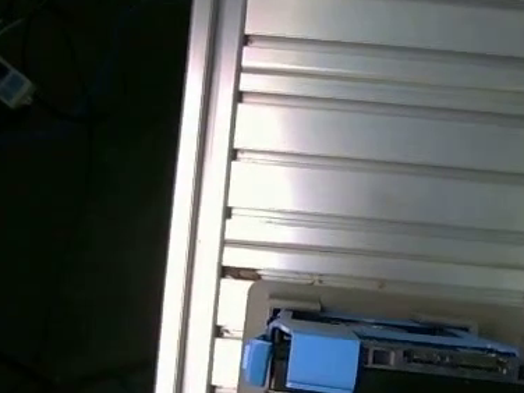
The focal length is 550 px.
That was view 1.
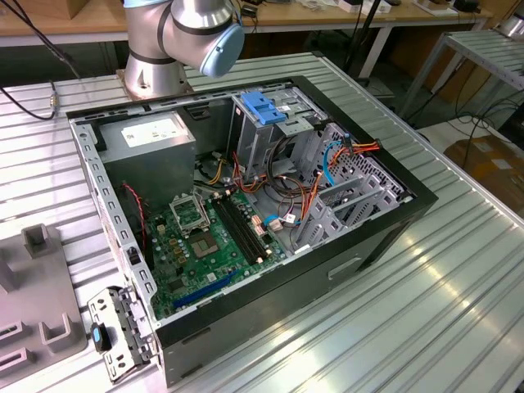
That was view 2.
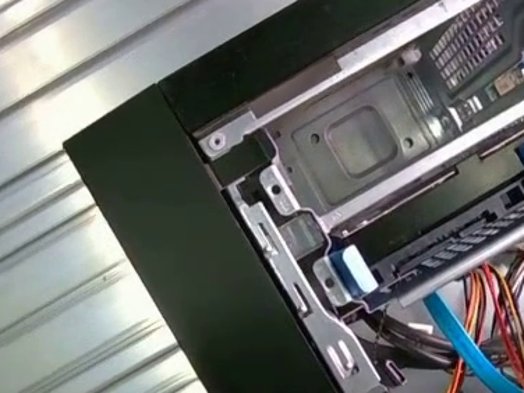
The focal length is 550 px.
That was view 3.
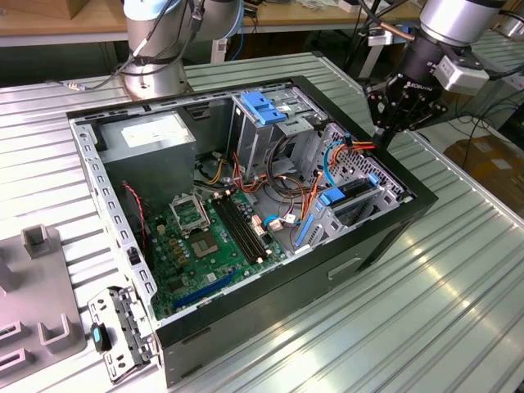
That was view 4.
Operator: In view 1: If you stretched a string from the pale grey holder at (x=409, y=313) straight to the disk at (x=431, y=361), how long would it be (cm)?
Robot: about 15.2 cm
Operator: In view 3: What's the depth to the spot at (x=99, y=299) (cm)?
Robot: about 34.8 cm
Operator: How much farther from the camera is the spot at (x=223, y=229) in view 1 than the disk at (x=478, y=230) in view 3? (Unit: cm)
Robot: 18.8 cm
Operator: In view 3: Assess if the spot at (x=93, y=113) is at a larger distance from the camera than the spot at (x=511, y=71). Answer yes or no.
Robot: yes
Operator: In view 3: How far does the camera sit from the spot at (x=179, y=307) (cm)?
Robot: about 17.0 cm
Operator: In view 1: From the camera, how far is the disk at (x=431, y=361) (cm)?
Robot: about 20.5 cm
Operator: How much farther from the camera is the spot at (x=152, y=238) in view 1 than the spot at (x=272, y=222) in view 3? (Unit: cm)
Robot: 105.3 cm
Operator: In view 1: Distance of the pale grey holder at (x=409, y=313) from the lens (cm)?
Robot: about 35.2 cm
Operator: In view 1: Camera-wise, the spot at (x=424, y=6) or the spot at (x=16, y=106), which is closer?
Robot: the spot at (x=424, y=6)
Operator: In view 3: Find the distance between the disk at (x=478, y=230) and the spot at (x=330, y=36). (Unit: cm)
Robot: about 8.3 cm
